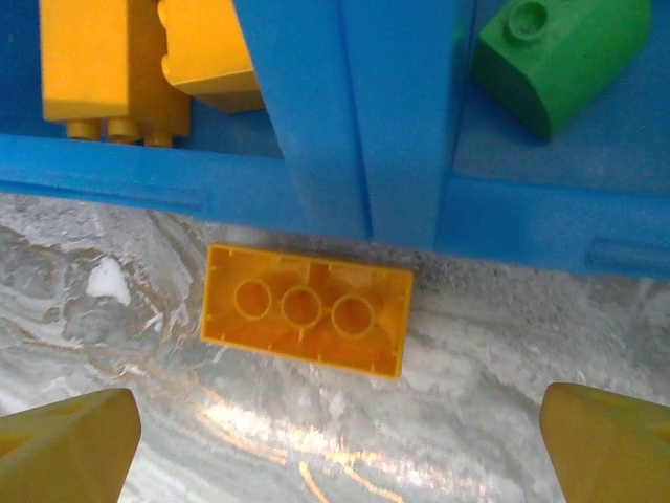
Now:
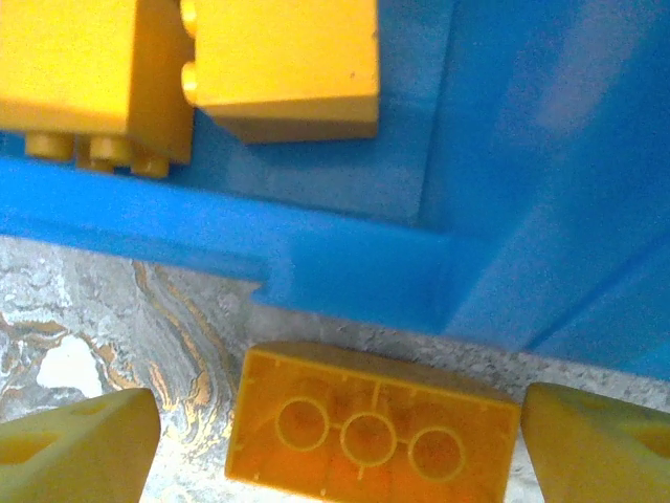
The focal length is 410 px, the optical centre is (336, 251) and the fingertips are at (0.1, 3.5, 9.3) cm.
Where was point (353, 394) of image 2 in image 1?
[288, 274]
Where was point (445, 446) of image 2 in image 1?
[360, 310]
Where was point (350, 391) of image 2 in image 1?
[286, 272]
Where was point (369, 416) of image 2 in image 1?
[300, 289]
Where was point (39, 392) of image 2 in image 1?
[89, 300]
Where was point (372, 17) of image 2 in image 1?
out of view
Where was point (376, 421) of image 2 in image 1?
[306, 293]
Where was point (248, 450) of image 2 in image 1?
[216, 319]
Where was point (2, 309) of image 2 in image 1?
[60, 241]
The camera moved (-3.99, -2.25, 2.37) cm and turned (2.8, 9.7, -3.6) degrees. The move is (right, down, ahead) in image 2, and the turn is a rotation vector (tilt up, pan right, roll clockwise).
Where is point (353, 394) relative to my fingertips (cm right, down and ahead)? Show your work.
Match in image 1: (288, 274)
Lens distortion: small
Corrected for the turn = (288, 274) rotated by (-2.8, -9.7, 3.6) degrees = (213, 290)
Shift in x = 213 - 353 = -140 px
Pixels from centre = 213 - 336 = -123 px
Depth = (focal length × move right - pixels from centre × move ahead) / shift = (410 × (-3.99) - (-123) × 2.37) / (-140) = (-1635.9 - (-291.51)) / (-140) = -1344.39 / (-140) = 9.6 cm
Right of the camera = (x - centre x) × depth / focal length = (353 - 336) × 9.6 / 410 = 0.4 cm
Down from the camera = (y - centre y) × depth / focal length = (394 - 251) × 9.6 / 410 = 3.3 cm
From the fingertips = (right, down, depth) - fingertips = (0.4, 3.3, 9.6) - (0.1, 3.5, 9.3) = (0.3, -0.2, 0.3) cm
Is that point where the fingertips would close? yes
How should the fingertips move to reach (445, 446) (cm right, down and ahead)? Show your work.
Match in image 1: (360, 310)
Lens distortion: small
Corrected for the turn = (360, 310) rotated by (-2.8, -9.7, 3.6) degrees = (286, 330)
Shift in x = 286 - 445 = -159 px
Pixels from centre = 286 - 336 = -50 px
Depth = (focal length × move right - pixels from centre × move ahead) / shift = (410 × (-3.99) - (-50) × 2.37) / (-159) = (-1635.9 - (-118.5)) / (-159) = -1517.4 / (-159) = 9.5 cm
Right of the camera = (x - centre x) × depth / focal length = (445 - 336) × 9.5 / 410 = 2.5 cm
Down from the camera = (y - centre y) × depth / focal length = (446 - 251) × 9.5 / 410 = 4.5 cm
From the fingertips = (right, down, depth) - fingertips = (2.5, 4.5, 9.5) - (0.1, 3.5, 9.3) = (2.4, 1.0, 0.2) cm
Is that point where the fingertips would close? maybe
